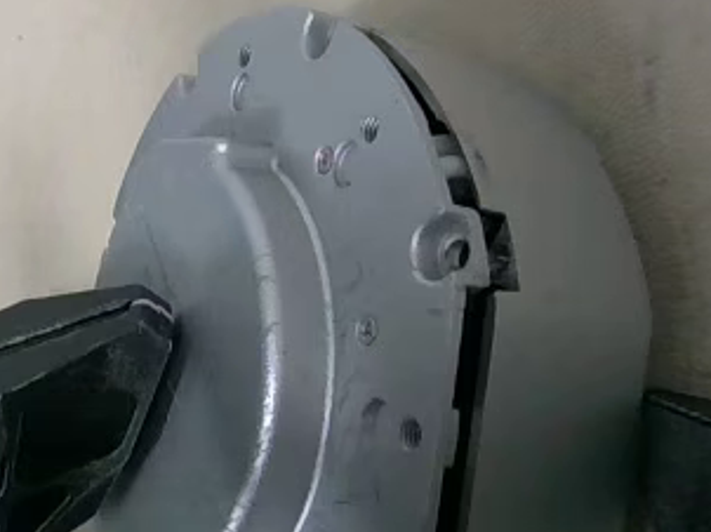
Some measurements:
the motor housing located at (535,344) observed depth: 8.6 cm
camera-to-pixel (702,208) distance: 10.2 cm
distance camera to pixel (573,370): 9.0 cm
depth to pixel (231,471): 10.2 cm
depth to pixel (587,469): 9.2 cm
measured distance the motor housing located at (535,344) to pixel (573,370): 0.7 cm
